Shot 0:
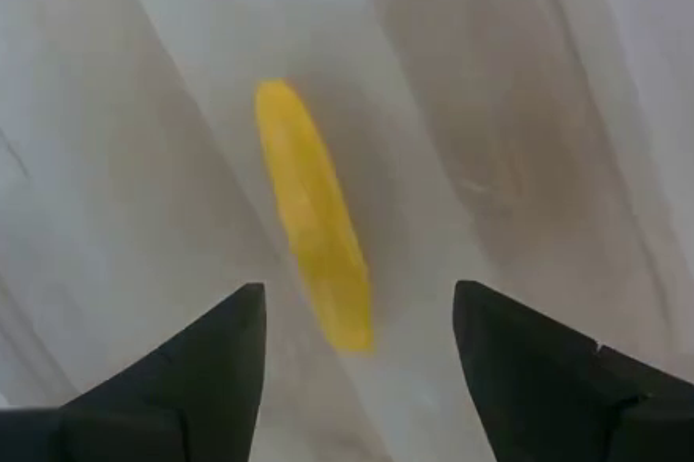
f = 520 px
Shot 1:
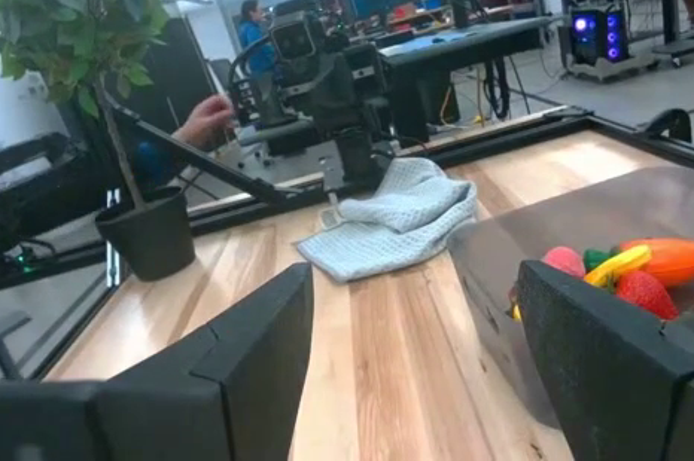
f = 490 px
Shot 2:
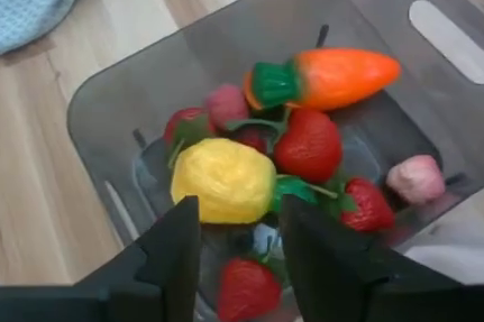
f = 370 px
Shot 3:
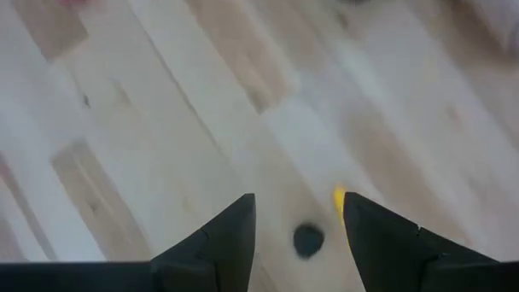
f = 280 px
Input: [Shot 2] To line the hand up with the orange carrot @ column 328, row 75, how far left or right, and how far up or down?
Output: right 2.4 inches / up 0.7 inches
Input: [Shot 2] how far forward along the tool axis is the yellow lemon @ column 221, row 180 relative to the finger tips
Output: about 2.9 inches
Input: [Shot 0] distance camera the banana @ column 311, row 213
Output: about 4.4 inches
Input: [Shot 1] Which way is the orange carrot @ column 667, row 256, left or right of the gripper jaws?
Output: right
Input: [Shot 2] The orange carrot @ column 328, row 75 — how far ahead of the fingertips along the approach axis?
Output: about 4.8 inches
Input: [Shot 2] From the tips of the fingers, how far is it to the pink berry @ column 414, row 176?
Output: about 5.7 inches
